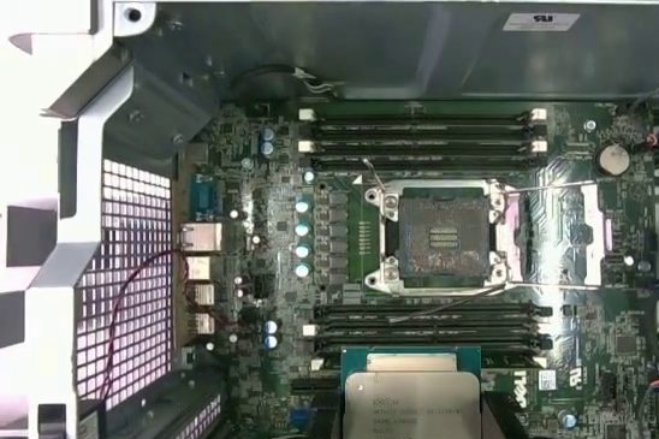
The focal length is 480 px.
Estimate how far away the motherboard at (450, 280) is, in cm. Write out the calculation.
Physical span ~ 29.9 cm
Endpoints: (185, 277), (648, 283)
Span in the image = sqrt((648 - 185)**2 + (283 - 277)**2) = 463 px
Distance from the camera = focal length * physical span / span in the image = 480 * 29.9 / 463 = 31.0 cm
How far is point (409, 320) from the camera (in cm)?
31.3
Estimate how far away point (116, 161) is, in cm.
21.6
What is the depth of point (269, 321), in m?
0.30
